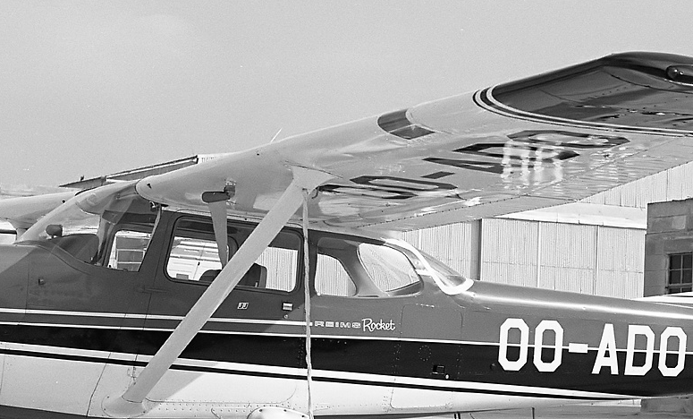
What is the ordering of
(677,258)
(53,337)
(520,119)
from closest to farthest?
(520,119)
(53,337)
(677,258)

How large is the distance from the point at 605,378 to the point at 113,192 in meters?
3.74

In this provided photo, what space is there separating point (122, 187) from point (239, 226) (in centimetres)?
81

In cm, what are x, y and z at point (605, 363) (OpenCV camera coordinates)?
(188, 112, 968)

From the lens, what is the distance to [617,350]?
9708 mm

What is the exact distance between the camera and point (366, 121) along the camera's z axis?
7.44 m

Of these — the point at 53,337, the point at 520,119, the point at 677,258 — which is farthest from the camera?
the point at 677,258

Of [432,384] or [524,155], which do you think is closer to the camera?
[524,155]

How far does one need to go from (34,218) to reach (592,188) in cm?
558

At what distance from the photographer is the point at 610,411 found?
107ft

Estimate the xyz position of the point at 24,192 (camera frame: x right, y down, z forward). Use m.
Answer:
(-7.72, -0.39, 32.83)

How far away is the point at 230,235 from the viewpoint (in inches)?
348

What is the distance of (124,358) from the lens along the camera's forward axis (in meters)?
8.59

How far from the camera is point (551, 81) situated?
6.24 m

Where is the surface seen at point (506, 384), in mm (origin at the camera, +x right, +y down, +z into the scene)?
(1136, 1242, 9515)

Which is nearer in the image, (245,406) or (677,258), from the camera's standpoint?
(245,406)

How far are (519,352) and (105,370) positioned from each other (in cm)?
291

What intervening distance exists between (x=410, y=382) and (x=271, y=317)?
1120 mm

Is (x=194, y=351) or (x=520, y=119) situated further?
(x=194, y=351)

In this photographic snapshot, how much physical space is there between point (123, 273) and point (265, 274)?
94cm

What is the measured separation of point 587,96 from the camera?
629cm

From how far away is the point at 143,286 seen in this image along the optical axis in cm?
869

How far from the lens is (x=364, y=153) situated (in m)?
7.75
